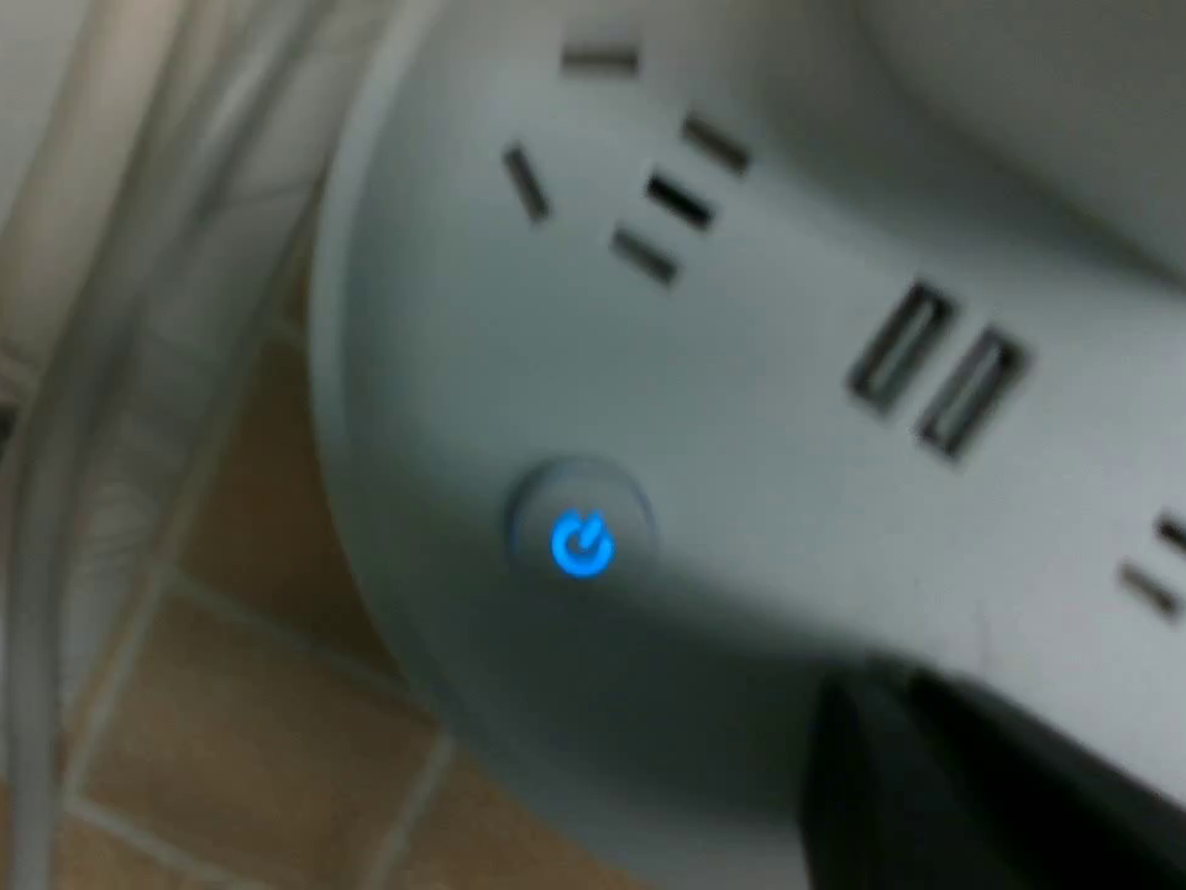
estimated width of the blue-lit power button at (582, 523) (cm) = 1.6
